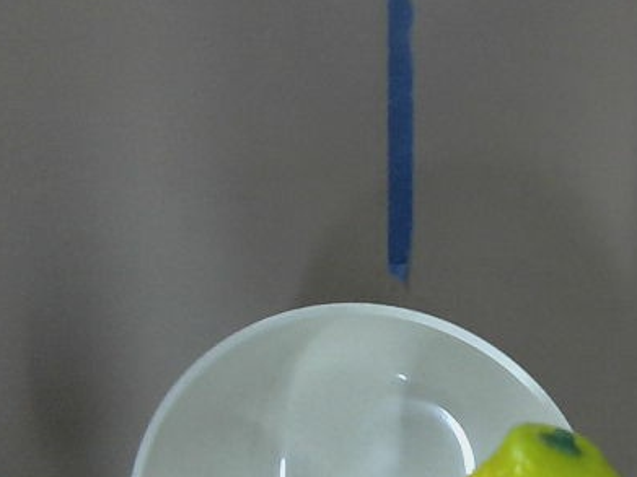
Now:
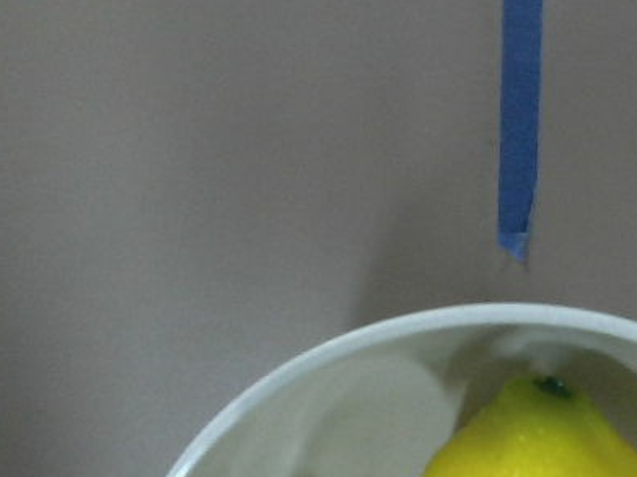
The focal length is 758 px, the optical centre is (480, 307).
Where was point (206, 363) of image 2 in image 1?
[193, 353]
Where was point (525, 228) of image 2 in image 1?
[405, 261]
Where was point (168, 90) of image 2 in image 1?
[172, 171]
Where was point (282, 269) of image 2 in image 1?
[245, 289]
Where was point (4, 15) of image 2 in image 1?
[66, 121]
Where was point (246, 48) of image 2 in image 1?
[223, 144]
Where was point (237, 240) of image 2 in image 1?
[215, 269]
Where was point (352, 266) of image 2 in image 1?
[291, 287]
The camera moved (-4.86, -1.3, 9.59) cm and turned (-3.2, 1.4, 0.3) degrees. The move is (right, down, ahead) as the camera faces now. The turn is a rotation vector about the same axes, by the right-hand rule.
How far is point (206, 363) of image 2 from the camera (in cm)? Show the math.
Match in image 1: (193, 353)
Lens distortion: small
With the camera's turn undone = (193, 353) rotated by (3.2, -1.4, -0.3) degrees = (172, 312)
Disparity in y = 312 - 363 = -51 px
Pixels from centre = 312 - 307 = 5 px
Depth = (focal length * move down - pixels from centre * move ahead) / disparity = (758 * (-1.3) - 5 * 9.59) / (-51) = (-985.4 - 47.95) / (-51) = -1033.35 / (-51) = 20.3 cm
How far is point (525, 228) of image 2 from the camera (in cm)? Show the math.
Match in image 1: (405, 261)
Lens distortion: small
With the camera's turn undone = (405, 261) rotated by (3.2, -1.4, -0.3) degrees = (385, 219)
Disparity in x = 385 - 525 = -140 px
Pixels from centre = 385 - 480 = -95 px
Depth = (focal length * move right - pixels from centre * move ahead) / disparity = (758 * (-4.86) - (-95) * 9.59) / (-140) = (-3683.88 - (-911.05)) / (-140) = -2772.83 / (-140) = 19.8 cm
